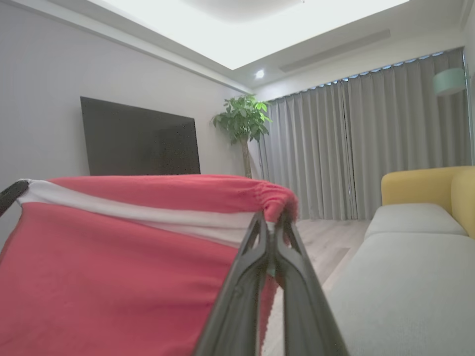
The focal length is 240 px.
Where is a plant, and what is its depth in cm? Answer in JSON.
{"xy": [242, 119], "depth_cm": 335.3}
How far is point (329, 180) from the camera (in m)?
3.739
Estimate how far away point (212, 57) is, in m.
3.189
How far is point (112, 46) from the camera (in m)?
2.276
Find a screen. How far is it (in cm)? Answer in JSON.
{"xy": [141, 141], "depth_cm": 239.2}
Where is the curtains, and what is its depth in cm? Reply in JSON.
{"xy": [373, 148], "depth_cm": 337.1}
